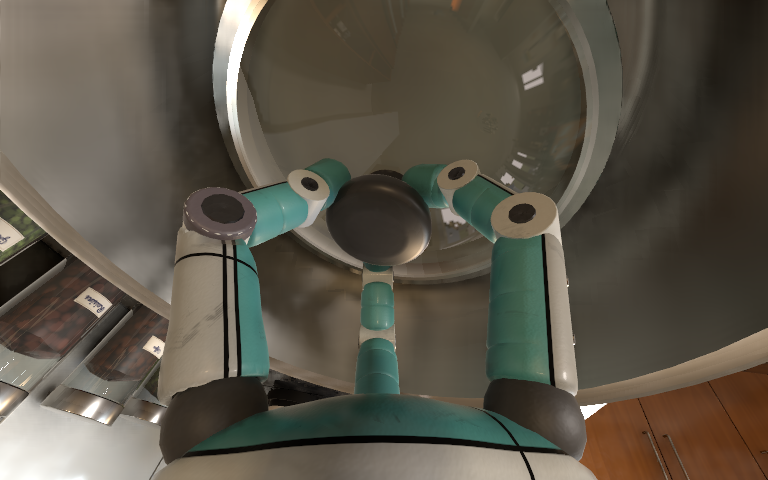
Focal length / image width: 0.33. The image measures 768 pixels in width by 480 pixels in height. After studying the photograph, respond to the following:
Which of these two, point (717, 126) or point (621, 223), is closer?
point (717, 126)

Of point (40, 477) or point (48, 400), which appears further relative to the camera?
point (40, 477)

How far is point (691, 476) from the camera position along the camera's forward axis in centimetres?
131.5

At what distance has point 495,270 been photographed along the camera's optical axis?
65 millimetres

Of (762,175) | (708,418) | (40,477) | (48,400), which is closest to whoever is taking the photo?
(762,175)

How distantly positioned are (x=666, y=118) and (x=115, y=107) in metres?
0.229

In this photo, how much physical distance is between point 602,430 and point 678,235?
6.465ft

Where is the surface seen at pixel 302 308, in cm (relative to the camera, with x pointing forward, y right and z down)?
(19.2, -5.6, 4.7)

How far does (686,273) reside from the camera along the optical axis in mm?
104

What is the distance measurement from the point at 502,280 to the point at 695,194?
0.338 ft

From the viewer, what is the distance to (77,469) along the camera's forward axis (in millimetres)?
418

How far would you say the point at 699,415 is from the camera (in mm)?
1479

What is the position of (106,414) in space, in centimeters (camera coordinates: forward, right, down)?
(36.7, -36.1, 22.7)

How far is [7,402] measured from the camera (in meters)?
0.281

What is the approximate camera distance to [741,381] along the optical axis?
5.162 ft

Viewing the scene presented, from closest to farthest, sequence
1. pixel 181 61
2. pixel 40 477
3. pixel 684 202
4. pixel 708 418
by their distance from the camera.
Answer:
pixel 684 202
pixel 181 61
pixel 40 477
pixel 708 418

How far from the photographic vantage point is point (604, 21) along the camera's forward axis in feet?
0.288

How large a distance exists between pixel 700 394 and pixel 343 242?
2415mm

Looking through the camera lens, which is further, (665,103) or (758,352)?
(665,103)

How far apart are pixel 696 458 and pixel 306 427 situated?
225.9 cm

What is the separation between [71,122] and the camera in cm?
10.1

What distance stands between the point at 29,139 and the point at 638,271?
232mm

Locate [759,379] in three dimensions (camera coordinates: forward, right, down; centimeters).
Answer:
(157.3, 209.2, 77.7)
